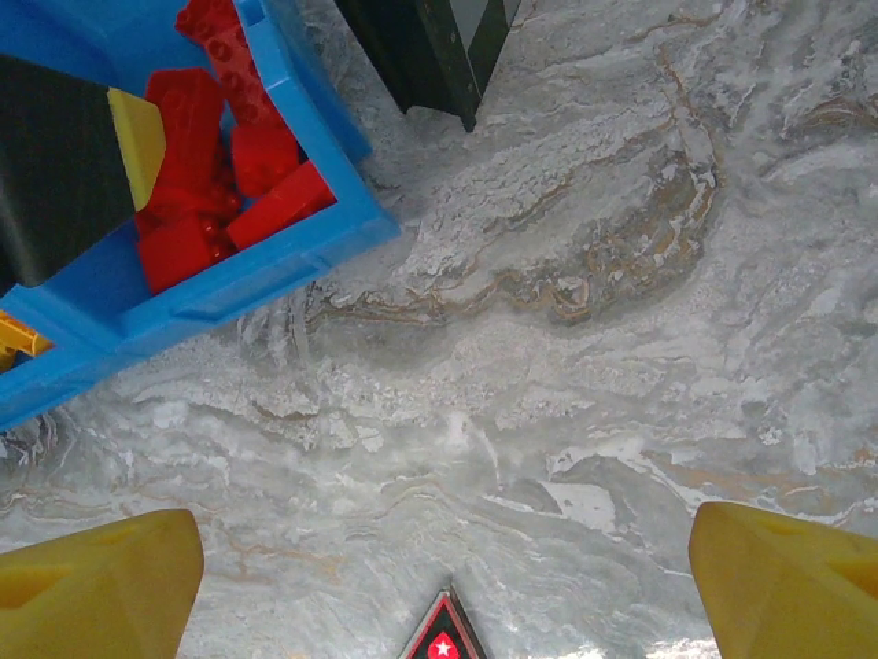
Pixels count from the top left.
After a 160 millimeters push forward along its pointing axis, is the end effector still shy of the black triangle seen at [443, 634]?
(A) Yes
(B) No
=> B
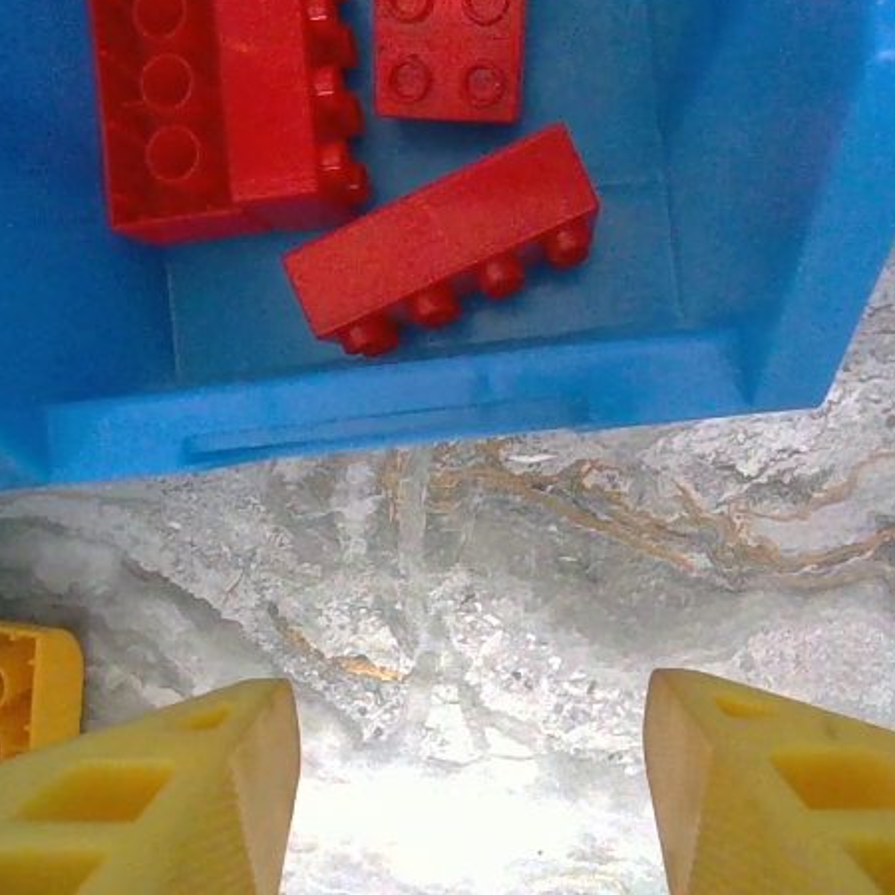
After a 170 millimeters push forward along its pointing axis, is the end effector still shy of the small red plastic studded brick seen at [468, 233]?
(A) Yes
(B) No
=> B
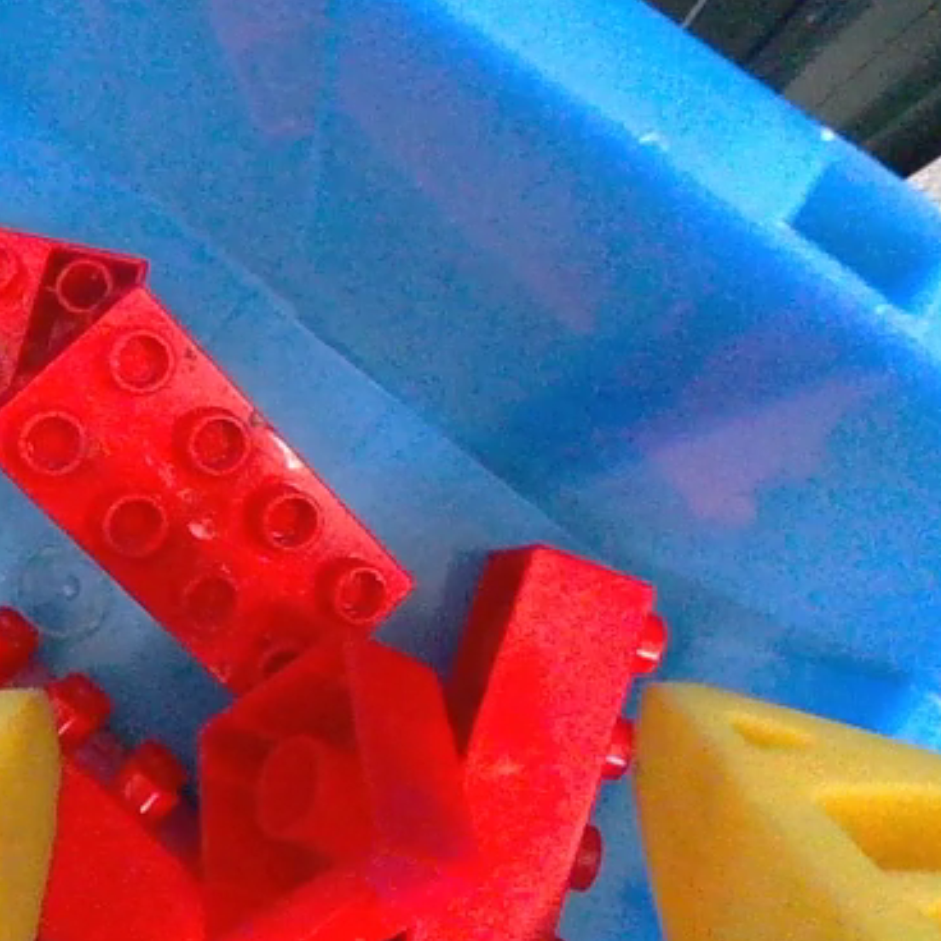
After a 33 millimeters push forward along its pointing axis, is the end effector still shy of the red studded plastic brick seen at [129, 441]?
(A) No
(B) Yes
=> B
